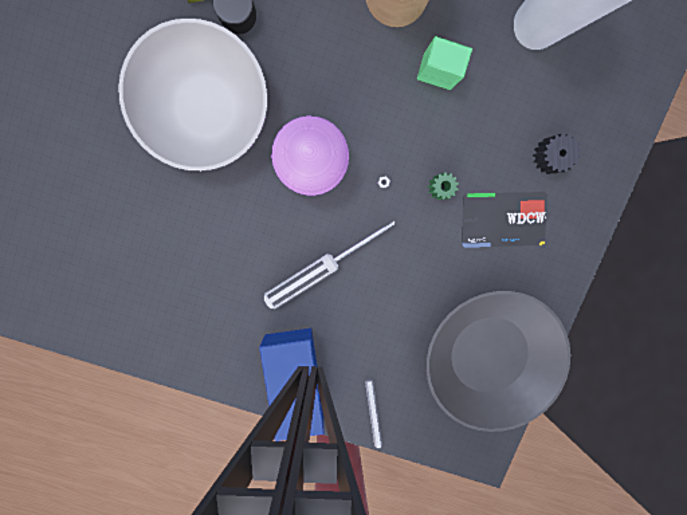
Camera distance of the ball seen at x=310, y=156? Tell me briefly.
It's 11.5 in away.
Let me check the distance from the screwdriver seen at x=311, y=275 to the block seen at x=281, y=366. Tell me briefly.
About 3.5 in, straight-line.
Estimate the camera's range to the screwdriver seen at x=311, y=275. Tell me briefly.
Around 13.9 in.
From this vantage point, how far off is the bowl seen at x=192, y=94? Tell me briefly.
The depth is 13.4 in.
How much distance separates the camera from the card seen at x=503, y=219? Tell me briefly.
That's 14.7 in.
